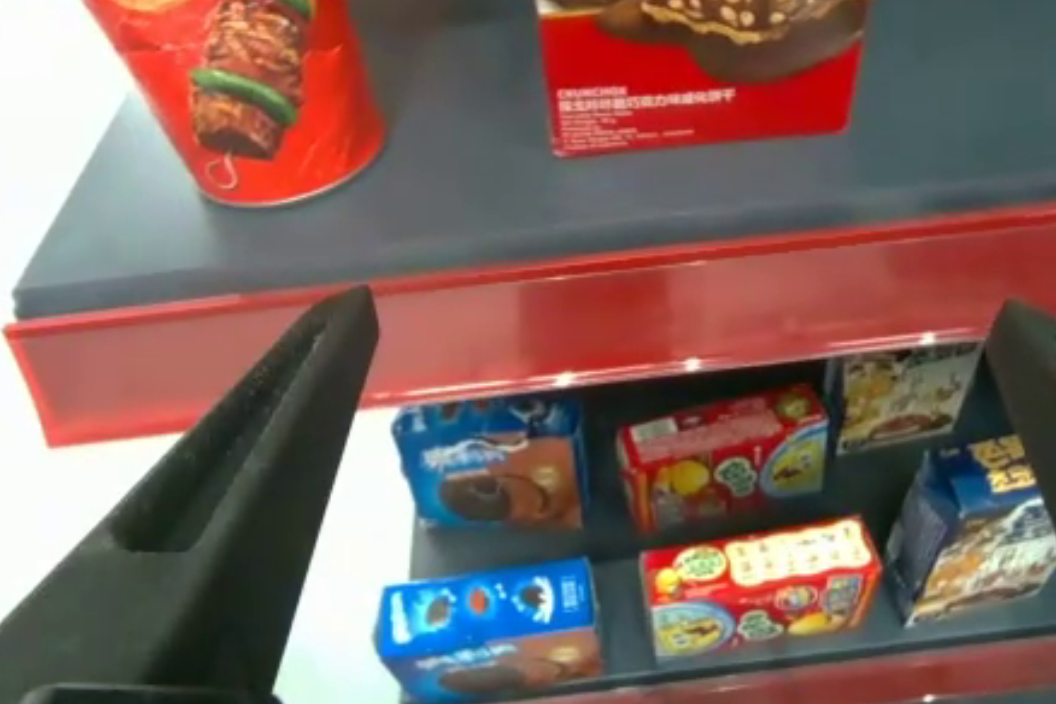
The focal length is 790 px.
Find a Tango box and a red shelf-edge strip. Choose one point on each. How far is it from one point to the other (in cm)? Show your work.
Tango box: at (702, 15), depth ≈ 22.5 cm
Red shelf-edge strip: at (671, 309), depth ≈ 23.8 cm
Gap in the image plane ≈ 8.4 cm
Depth gap = 23.8 − 22.5 = 1.3 cm
Straight-line distance = √(gap in the image plane² + depth gap²) = √(8.4² + 1.3²) = 8.5 cm
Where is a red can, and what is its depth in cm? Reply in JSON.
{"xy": [215, 3], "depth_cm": 21.1}
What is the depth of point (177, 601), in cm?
7.3
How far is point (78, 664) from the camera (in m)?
0.07
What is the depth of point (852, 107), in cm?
26.8
